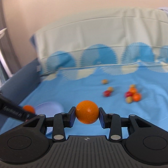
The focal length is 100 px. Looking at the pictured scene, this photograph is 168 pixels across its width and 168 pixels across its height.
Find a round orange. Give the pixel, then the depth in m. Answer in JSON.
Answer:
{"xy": [87, 112], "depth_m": 0.119}

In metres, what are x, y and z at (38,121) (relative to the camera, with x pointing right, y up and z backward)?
(-0.042, -0.034, -0.077)

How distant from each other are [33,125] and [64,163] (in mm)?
57

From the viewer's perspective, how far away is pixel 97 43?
0.625m

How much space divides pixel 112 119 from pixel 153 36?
0.727 m

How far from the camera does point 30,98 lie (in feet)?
1.778

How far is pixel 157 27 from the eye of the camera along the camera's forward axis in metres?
0.465

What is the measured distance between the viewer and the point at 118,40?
0.589m

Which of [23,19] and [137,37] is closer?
[137,37]

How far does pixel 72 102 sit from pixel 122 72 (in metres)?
0.351

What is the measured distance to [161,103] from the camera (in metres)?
0.296

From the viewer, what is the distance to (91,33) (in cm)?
60.2

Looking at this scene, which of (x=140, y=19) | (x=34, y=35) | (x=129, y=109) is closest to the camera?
(x=129, y=109)

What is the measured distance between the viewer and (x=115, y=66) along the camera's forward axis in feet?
2.067

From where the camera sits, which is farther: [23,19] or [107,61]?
[23,19]

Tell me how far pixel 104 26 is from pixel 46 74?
1.921 feet

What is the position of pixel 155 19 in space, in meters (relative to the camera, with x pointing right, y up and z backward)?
(0.521, 0.485, -0.446)

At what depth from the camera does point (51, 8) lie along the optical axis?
647mm
